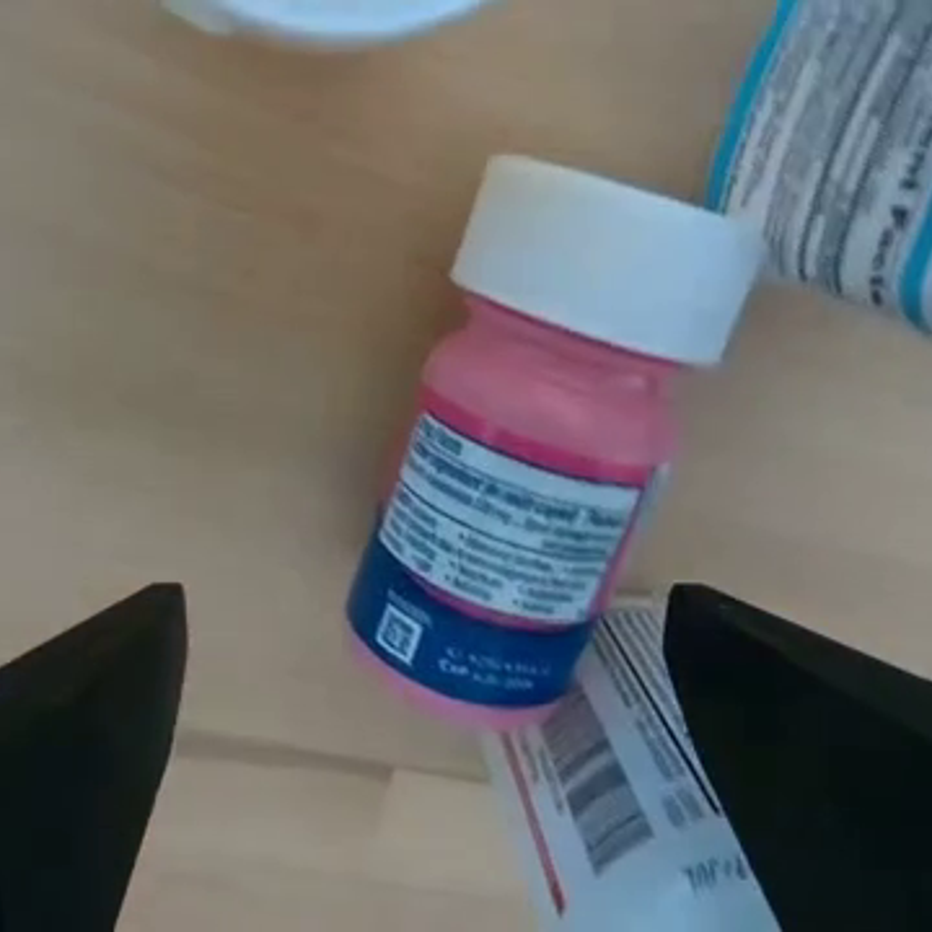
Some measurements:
Relative to where the pink bottle is in the frame, is the blue label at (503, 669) up or down?
1) down
2) up
-> 1) down
Is a gripper opening of 20 millimetres too small to fit around the pink bottle?
1) No
2) Yes
-> 2) Yes
